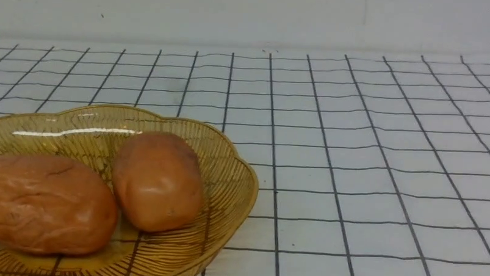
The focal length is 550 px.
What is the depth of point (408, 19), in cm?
69.5
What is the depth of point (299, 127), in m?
0.536
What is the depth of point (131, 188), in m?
0.349
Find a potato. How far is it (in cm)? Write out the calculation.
Pixel: (40, 199)
Edge pixels: (40, 254), (42, 155)
Size in pixels = √((42 - 40)² + (254 - 155)²) = 99 px
Real size ≈ 6.2 cm
Distance = focal length × real size / size in pixels = 550 × 6.2 / 99 = 34.4 cm
